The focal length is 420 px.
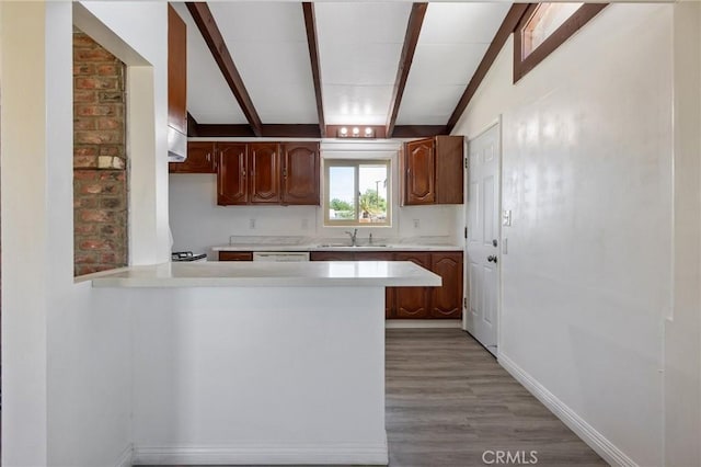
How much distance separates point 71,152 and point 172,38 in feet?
4.08

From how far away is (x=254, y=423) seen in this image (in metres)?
1.99

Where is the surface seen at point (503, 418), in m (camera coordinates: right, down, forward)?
(0.90, 1.08, 2.47)

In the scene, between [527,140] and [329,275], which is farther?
[527,140]

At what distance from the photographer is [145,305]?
78.5 inches

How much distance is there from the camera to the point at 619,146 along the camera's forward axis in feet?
6.44

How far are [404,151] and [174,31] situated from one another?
288 centimetres

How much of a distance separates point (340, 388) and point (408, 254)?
2686mm

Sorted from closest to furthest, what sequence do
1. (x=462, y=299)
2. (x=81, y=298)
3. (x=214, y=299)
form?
(x=81, y=298)
(x=214, y=299)
(x=462, y=299)

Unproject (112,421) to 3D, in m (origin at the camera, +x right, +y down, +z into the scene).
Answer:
(-1.05, 0.83, 1.86)

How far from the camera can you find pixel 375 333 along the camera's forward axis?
2000 millimetres

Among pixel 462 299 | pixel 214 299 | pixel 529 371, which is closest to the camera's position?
pixel 214 299

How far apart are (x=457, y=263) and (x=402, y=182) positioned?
1164 mm

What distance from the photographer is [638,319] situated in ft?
6.04

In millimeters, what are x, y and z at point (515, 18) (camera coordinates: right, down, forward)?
(1222, -1596, 3121)

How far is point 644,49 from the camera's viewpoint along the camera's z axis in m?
1.79

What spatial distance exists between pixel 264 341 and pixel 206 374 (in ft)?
1.04

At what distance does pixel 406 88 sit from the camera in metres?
4.25

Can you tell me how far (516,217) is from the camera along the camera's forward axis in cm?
312

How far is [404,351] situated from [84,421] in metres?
2.63

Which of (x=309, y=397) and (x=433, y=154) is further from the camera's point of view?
(x=433, y=154)

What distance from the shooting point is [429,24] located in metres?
3.38

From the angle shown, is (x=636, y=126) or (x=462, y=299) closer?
(x=636, y=126)
